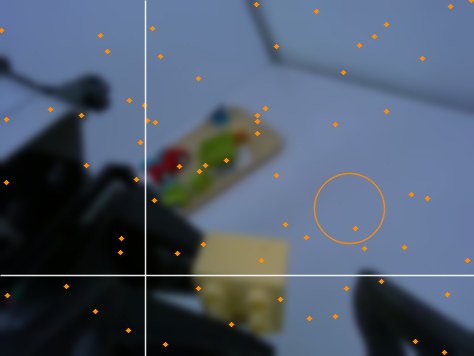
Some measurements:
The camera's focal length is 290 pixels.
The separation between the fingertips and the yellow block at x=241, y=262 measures 10 mm.
